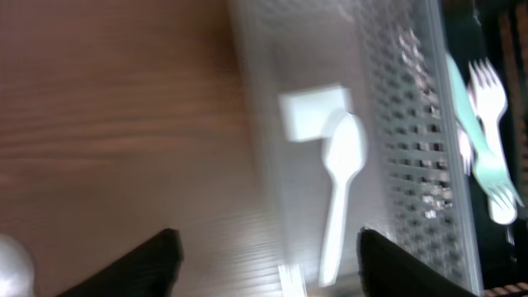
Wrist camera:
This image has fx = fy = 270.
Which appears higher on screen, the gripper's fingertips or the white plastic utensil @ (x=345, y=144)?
The white plastic utensil @ (x=345, y=144).
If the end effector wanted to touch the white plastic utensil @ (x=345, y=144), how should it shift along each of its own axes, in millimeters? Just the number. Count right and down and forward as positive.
78, 39, 168
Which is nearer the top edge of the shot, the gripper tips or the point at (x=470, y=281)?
The gripper tips.
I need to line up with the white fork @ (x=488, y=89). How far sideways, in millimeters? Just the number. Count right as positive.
214
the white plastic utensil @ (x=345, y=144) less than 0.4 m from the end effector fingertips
Yes.
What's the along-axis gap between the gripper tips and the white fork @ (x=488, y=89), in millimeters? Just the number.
184
